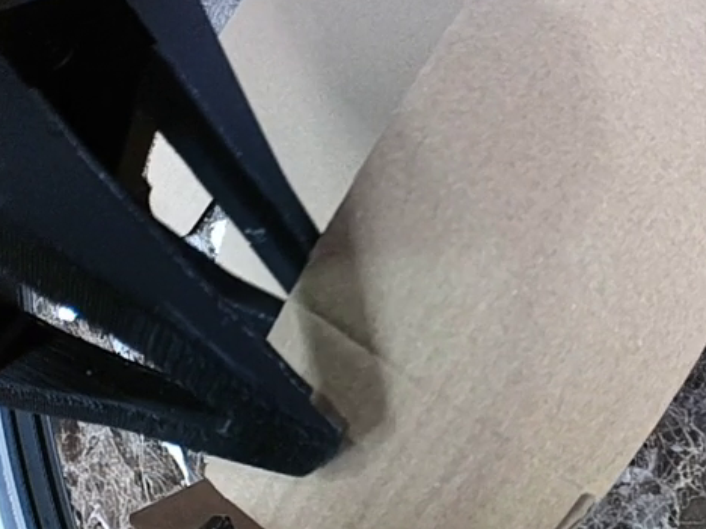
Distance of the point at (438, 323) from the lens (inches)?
2.9 in
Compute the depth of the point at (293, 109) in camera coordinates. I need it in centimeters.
21.8 cm
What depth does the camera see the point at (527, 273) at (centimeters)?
7.0 cm
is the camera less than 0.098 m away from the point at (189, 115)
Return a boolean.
True
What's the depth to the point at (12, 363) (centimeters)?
7.4 cm
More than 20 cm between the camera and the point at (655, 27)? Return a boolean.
False
